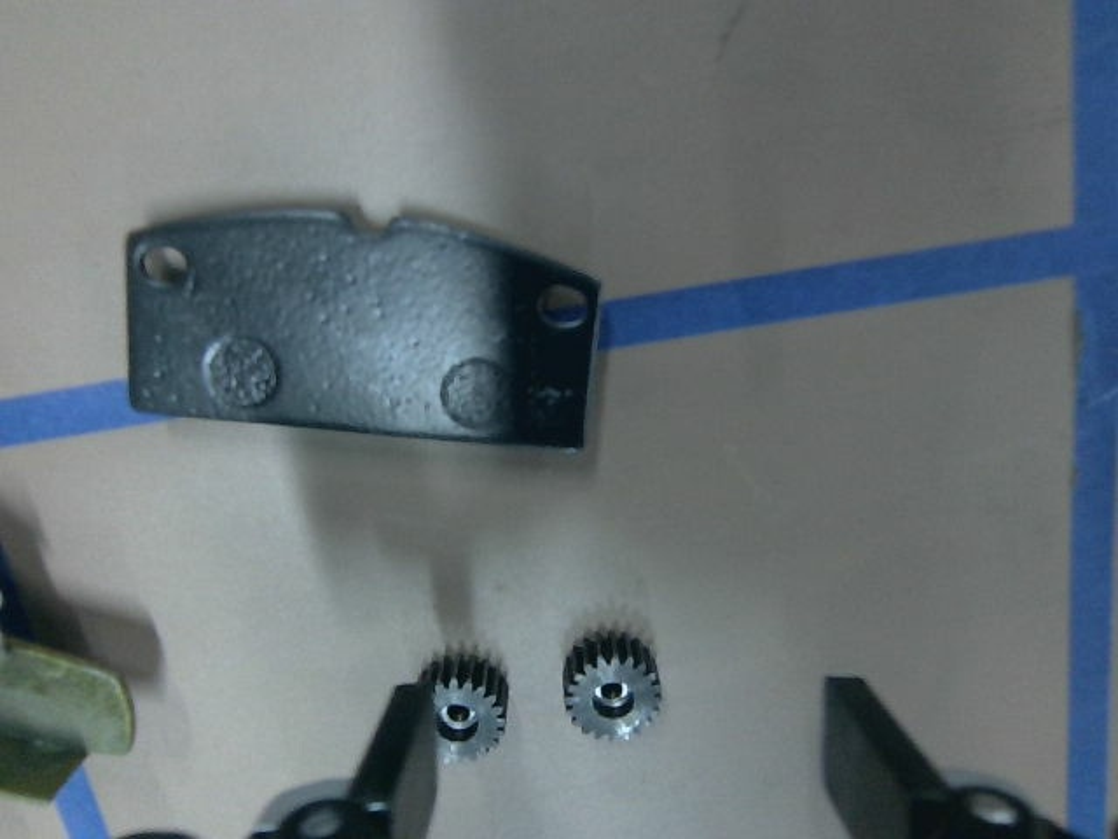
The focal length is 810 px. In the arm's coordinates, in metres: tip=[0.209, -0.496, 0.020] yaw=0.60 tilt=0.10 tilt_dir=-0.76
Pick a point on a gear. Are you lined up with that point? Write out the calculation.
Gear: pixel (612, 677)
Spot straight below the gripper: (617, 655)
Offset right in the image ≈ -0.001 m
Offset up in the image ≈ -0.005 m
Image right, in the arm's axes = (cos(yaw), sin(yaw)) = (cos(0.60), sin(0.60)) = (0.825, 0.565)
Image up, in the arm's axes = (-sin(yaw), cos(yaw)) = (-0.565, 0.825)
Move = offset right * image right + offset up * image up = -0.001 * (0.825, 0.565) + (-0.005) * (-0.565, 0.825) = (0.002, -0.005) m
Target = tip + move = (0.209, -0.496) + (0.002, -0.005) = (0.211, -0.501) m
Length of the move = sqrt(0.002^2 + (-0.005)^2) = 0.005 m
Lined up (within 0.02 m)? 0.005 < 0.02, so yes
